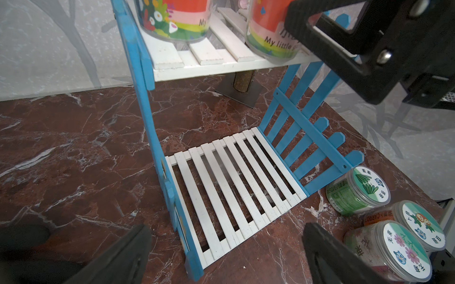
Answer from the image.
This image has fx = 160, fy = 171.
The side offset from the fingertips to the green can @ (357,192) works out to 27.2 centimetres right.
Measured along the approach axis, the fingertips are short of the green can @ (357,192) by 18.6 centimetres.
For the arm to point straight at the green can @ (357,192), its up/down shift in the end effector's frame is 14.9 centimetres down.
